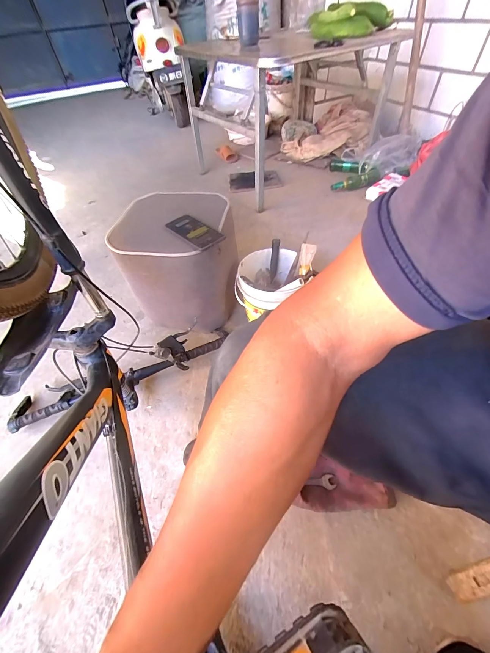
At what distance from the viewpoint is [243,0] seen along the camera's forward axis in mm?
980

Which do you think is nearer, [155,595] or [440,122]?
[155,595]

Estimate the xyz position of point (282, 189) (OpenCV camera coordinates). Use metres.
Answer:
(0.205, -0.751, 1.531)

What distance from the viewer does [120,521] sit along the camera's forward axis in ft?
1.259

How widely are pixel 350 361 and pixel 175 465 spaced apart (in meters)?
0.601

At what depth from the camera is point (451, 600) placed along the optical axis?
1.578ft

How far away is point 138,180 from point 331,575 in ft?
5.901

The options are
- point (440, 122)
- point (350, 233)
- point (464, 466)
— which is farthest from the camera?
point (440, 122)

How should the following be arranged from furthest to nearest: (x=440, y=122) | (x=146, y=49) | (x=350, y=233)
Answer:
(x=146, y=49) → (x=440, y=122) → (x=350, y=233)

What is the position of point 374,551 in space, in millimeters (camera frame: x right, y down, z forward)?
(243, 423, 525)

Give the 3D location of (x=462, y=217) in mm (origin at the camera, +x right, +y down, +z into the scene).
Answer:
(94, -47, 121)

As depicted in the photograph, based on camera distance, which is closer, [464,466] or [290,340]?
[290,340]

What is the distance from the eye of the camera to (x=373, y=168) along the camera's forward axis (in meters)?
1.447

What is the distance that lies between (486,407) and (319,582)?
47.6 centimetres

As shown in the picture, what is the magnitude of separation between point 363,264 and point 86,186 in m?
1.822

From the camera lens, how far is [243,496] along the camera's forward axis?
15.6 cm

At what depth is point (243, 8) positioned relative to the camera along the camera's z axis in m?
1.000

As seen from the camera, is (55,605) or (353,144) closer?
(55,605)

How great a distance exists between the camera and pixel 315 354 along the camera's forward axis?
0.546ft

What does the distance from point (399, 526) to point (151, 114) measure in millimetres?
2880

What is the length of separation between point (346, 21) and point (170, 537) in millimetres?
1512

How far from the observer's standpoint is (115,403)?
517mm

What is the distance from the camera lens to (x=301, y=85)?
1688mm
